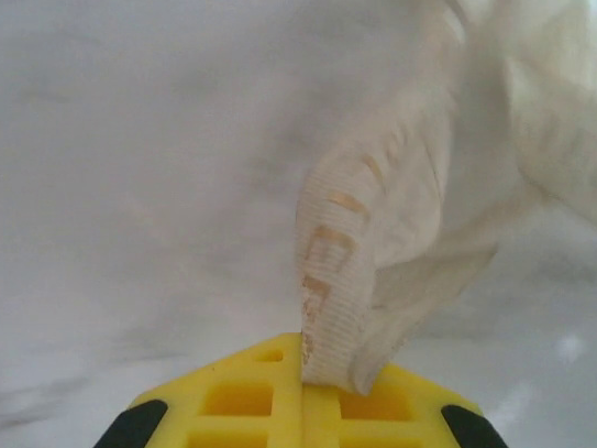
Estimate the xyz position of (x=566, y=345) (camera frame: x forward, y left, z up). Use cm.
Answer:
(12.6, -8.0, -3.6)

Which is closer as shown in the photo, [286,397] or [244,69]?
[286,397]

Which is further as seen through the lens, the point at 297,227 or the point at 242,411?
the point at 297,227

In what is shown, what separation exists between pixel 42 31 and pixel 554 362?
200 millimetres

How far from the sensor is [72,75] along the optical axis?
14.8cm

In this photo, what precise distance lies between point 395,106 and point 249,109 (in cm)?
4.8

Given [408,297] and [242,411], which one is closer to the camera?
[242,411]

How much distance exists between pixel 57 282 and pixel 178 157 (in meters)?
0.056

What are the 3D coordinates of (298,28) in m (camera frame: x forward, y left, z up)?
(0.144, 0.000, 0.066)

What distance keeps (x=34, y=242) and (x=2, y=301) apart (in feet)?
0.069

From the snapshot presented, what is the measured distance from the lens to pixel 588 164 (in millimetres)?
132

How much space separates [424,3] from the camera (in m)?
0.142

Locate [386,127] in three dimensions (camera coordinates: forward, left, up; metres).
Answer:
(0.138, -0.028, 0.031)

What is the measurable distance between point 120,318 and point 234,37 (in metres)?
0.100

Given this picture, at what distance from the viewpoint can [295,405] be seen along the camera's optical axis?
2.54 inches

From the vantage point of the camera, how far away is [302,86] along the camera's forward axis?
0.465 feet

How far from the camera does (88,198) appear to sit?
0.465 feet

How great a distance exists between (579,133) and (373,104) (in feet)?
0.213

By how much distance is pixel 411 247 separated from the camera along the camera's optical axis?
0.421 feet

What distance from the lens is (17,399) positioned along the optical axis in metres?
0.135

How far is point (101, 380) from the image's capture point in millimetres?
134
